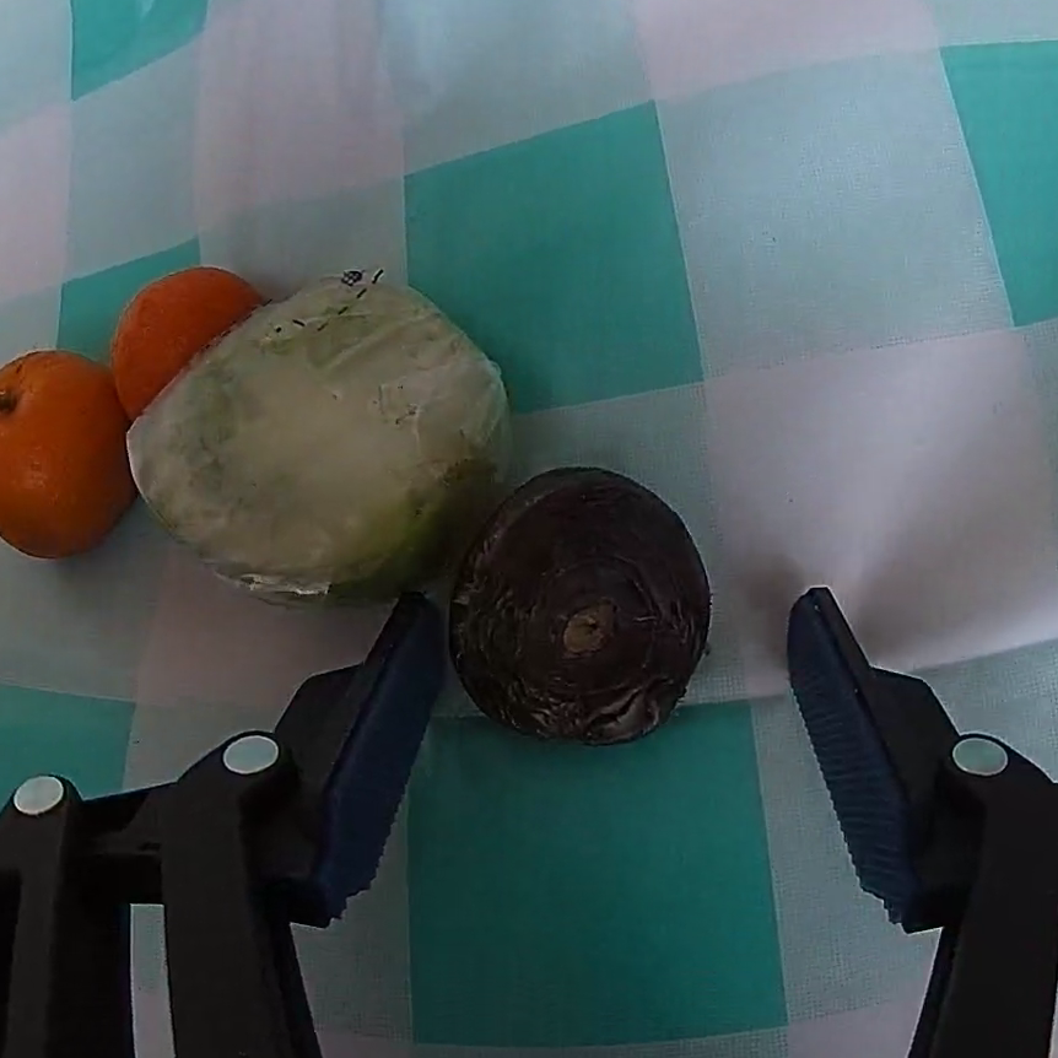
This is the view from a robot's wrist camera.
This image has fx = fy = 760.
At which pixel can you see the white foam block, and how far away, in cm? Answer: I can't tell, because I don't see any white foam block.
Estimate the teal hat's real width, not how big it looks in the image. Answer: This photo doesn't show any teal hat.
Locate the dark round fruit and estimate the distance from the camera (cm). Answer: [578, 604], 10.4 centimeters
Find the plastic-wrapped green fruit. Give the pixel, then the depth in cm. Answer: [325, 444], 11.0 centimeters
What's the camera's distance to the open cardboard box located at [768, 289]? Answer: I can't find the open cardboard box in this picture.
